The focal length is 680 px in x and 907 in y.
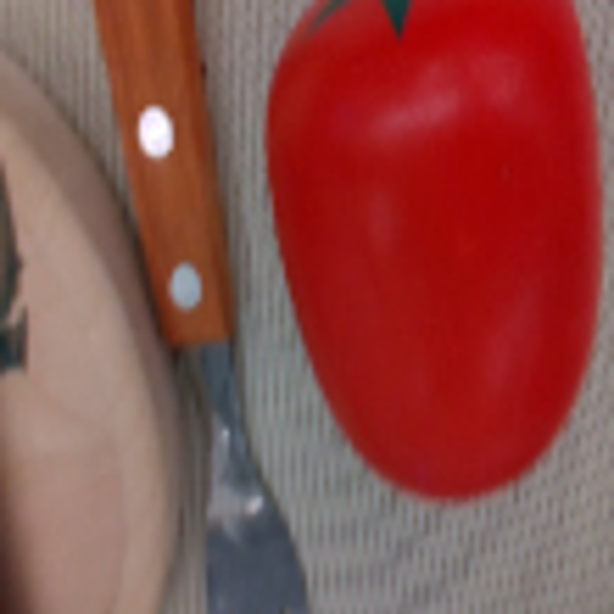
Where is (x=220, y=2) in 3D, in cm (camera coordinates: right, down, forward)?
(-1.5, -3.8, 11.6)

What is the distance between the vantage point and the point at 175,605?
0.143m

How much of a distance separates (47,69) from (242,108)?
0.033 m

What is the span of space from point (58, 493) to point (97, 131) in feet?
0.161

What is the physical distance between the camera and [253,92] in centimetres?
12.0

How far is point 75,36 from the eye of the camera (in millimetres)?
117

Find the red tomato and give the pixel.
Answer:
(438, 220)

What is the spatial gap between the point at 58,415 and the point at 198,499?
0.099 feet

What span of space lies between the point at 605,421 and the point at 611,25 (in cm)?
5.7

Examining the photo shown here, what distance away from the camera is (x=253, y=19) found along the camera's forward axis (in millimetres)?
117

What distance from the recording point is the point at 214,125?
120 millimetres

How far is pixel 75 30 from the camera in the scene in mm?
117

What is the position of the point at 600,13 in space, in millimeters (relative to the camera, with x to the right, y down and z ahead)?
(51, -38, 119)

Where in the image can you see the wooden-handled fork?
(186, 293)

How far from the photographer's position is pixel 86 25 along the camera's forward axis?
0.382 ft

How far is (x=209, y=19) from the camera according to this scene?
0.384ft
